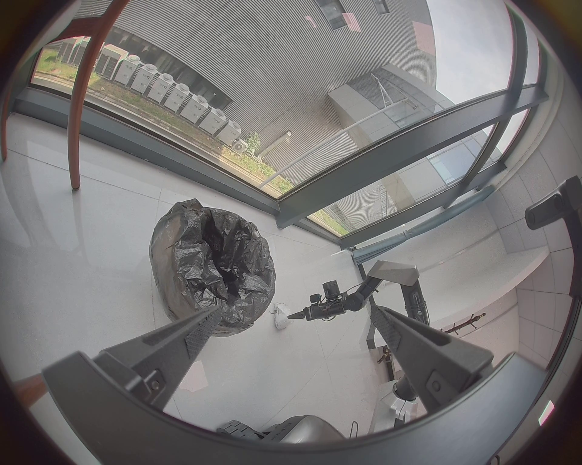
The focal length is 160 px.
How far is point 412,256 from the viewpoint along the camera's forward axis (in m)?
2.390

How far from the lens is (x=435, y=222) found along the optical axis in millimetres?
2049

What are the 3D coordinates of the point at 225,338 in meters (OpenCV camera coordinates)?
(-0.203, 0.330, 0.409)

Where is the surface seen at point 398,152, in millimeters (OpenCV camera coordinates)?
(539, -404, 646)

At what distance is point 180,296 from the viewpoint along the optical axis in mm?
197

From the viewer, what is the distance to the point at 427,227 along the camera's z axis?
212.7 cm

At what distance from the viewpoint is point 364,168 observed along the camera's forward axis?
73.5 cm

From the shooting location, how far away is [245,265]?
356 mm

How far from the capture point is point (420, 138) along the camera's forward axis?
58.2 cm

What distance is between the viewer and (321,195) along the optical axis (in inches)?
33.28

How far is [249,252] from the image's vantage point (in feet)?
1.176

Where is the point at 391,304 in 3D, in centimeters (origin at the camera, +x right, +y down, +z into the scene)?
(181.8, 131.5, 241.7)
